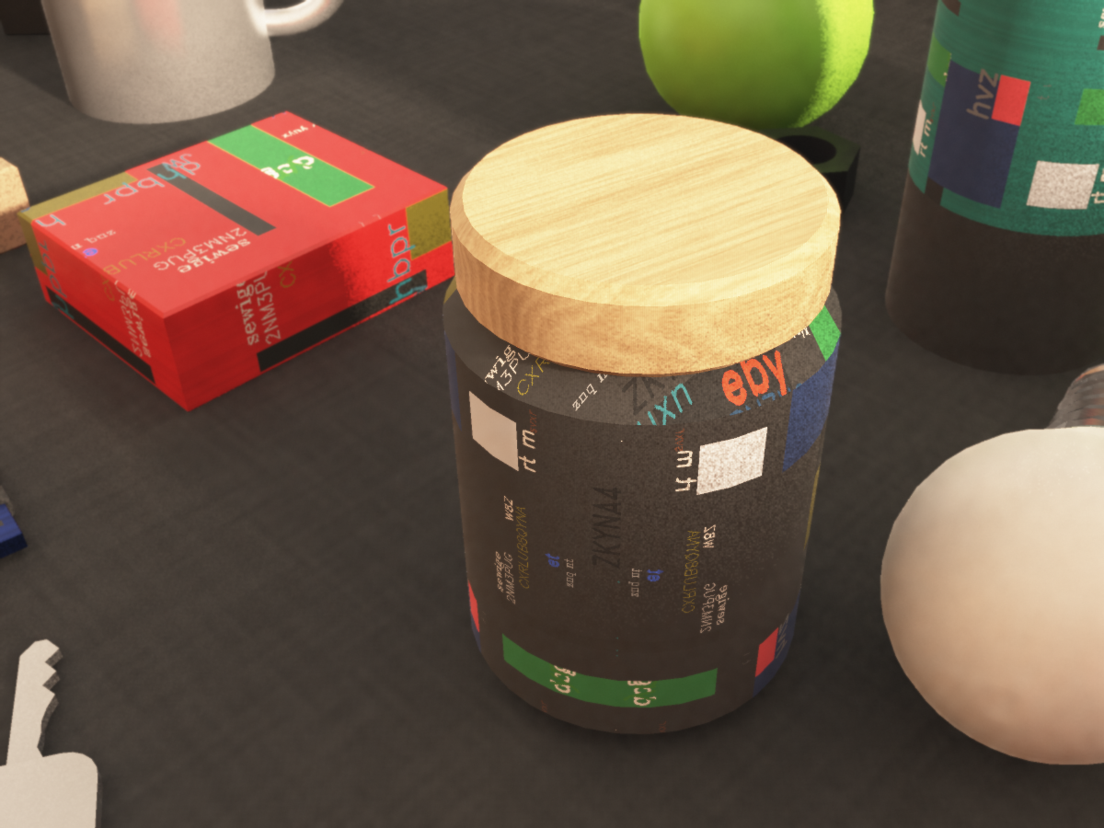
What's the z-distance of point (968, 94) from the camera in centimeters?

It's 26.7cm away.

What's the z-distance of the jar seen at (639, 410) from the camera in centimeters?

It's 16.4cm away.

What's the z-distance of the box seen at (239, 253) from the camera in centimeters?

It's 29.6cm away.

What's the z-distance of point (178, 379) from the camera in centimeters?

It's 28.5cm away.

What's the z-distance of point (969, 488) from the camera in centimeters?

It's 19.0cm away.

